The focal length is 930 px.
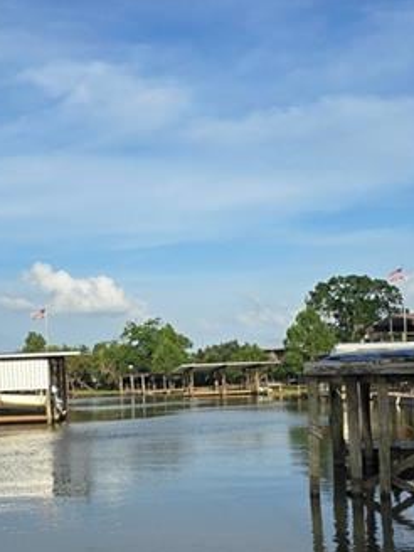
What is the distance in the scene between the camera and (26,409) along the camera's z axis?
6550 centimetres

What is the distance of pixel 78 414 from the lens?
70.2 metres

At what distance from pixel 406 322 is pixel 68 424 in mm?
24365

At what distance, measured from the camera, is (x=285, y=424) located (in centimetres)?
4943

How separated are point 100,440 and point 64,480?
635 inches

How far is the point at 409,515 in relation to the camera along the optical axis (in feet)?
64.6

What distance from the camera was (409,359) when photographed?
1848cm

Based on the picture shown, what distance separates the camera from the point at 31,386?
182ft

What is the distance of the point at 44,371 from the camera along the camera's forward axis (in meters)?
56.4

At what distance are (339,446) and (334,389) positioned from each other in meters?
1.61

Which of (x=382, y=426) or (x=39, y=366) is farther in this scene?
(x=39, y=366)

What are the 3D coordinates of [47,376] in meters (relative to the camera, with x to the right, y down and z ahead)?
(-9.80, 6.19, 56.36)

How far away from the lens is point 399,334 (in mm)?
72053

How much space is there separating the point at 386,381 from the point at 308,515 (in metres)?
3.27

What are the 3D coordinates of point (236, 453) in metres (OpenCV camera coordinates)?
(1.10, 6.62, 34.12)

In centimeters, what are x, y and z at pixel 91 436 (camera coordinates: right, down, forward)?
(-578, 809, 4577)

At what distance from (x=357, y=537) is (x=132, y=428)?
3516cm

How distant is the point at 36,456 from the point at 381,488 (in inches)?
777

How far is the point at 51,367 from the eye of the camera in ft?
191
